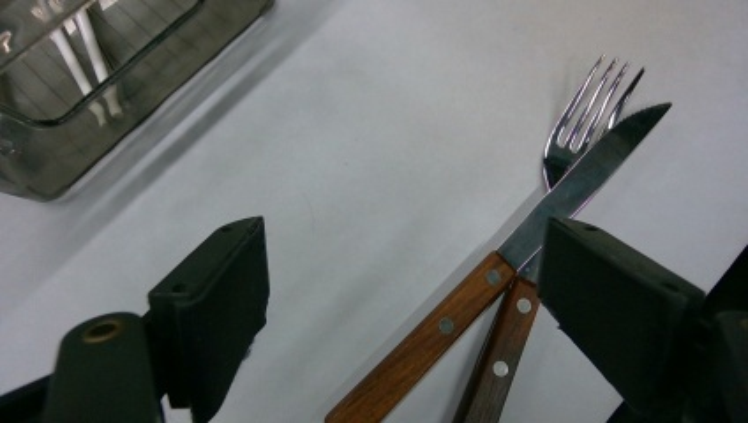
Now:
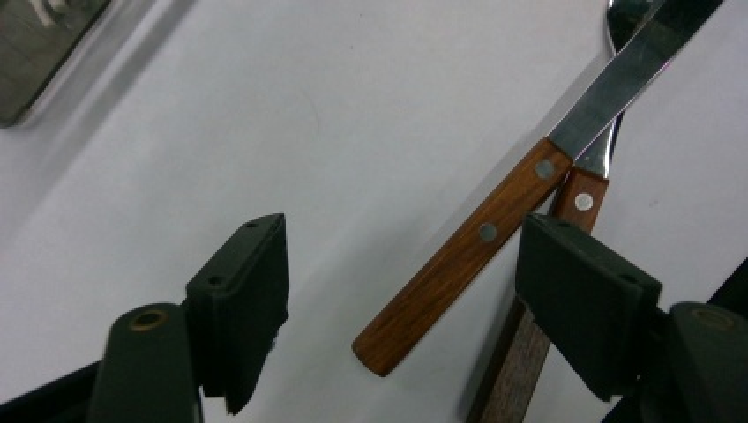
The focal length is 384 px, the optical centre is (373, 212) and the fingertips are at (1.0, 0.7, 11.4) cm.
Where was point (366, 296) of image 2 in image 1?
[339, 375]
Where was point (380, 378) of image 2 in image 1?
out of view
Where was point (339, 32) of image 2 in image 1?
[337, 151]
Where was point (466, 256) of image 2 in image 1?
[427, 345]
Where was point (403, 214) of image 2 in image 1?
[377, 303]
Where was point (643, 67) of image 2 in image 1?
[569, 203]
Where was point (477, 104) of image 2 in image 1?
[443, 218]
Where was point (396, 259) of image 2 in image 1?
[368, 343]
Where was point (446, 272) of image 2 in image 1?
[410, 357]
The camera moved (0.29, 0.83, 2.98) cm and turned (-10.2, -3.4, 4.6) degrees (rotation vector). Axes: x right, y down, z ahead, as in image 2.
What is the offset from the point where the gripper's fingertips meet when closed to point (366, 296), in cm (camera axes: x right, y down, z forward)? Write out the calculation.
Same point in image 1: (339, 375)
Lens distortion: small
With the camera's turn undone = (339, 375) rotated by (10.2, 3.4, -4.6) degrees = (373, 300)
Parallax in x = 373 - 366 = 7 px, too small to triangulate
Depth by eye ≈ 13.8 cm
Right of the camera = (x - centre x) × depth / focal length = (366 - 373) × 13.8 / 384 = -0.3 cm
Down from the camera = (y - centre y) × depth / focal length = (296 - 212) × 13.8 / 384 = 3.0 cm
Offset = (right, down, depth) - fingertips = (-0.3, 3.0, 13.8) - (1.0, 0.7, 11.4) = (-1.3, 2.3, 2.4) cm
Would closing now pinch that exact spot? no
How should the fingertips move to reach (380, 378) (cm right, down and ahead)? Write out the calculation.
Same point in image 1: out of view, so can't triangulate
Depth by eye ≈ 13.7 cm
Right of the camera = (x - centre x) × depth / focal length = (380 - 373) × 13.7 / 384 = 0.2 cm
Down from the camera = (y - centre y) × depth / focal length = (378 - 212) × 13.7 / 384 = 5.9 cm
Offset = (right, down, depth) - fingertips = (0.2, 5.9, 13.7) - (1.0, 0.7, 11.4) = (-0.8, 5.2, 2.3) cm
Would closing now pinch that exact spot? no
